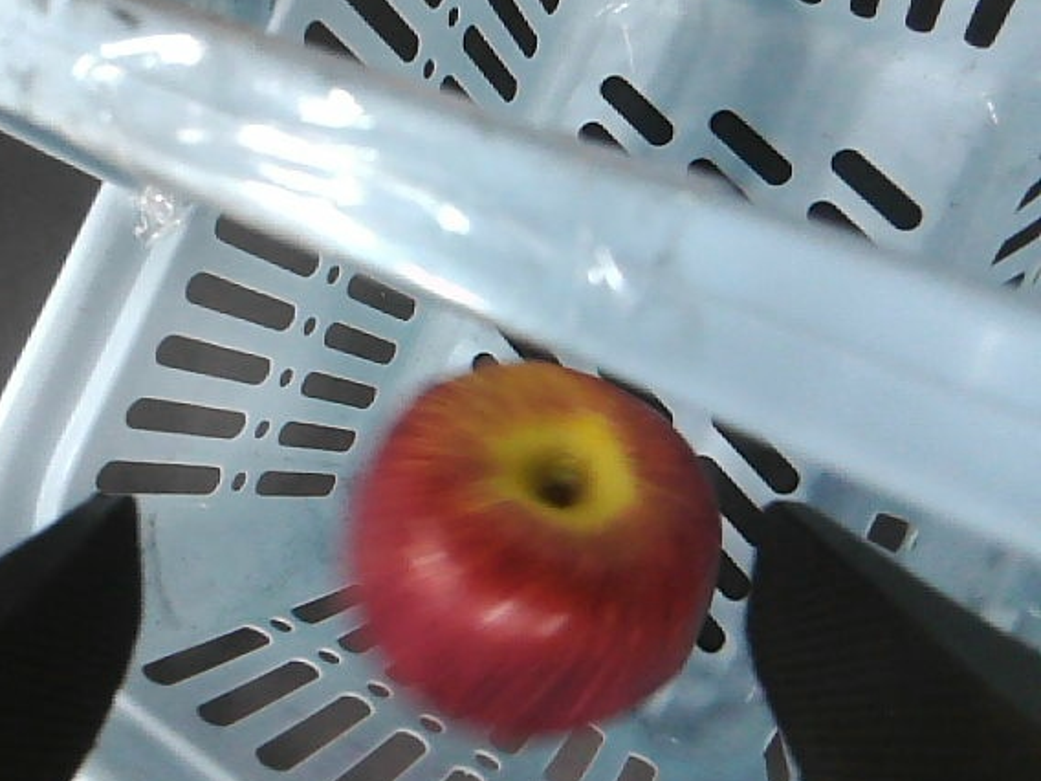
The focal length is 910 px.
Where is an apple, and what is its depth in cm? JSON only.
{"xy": [534, 530], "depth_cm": 17.2}
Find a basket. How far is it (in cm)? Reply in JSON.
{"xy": [823, 74], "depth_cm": 29.2}
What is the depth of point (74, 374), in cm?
20.5
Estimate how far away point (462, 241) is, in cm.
7.4
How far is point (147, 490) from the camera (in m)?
0.226
